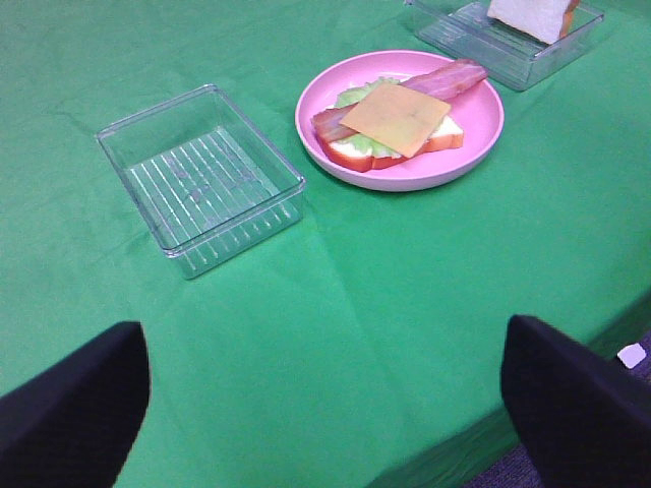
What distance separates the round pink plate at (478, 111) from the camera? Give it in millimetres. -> I'd say 532 millimetres.
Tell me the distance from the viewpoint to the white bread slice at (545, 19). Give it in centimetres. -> The camera is 60.8 centimetres from the white bread slice at (545, 19).
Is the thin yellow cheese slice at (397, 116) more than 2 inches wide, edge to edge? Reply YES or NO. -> YES
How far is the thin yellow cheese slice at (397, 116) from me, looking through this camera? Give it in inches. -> Roughly 20.2 inches from the viewpoint.
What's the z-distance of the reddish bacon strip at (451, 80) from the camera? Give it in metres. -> Maybe 0.539 metres.
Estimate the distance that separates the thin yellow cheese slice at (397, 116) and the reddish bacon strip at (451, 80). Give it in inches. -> Around 3.1 inches.
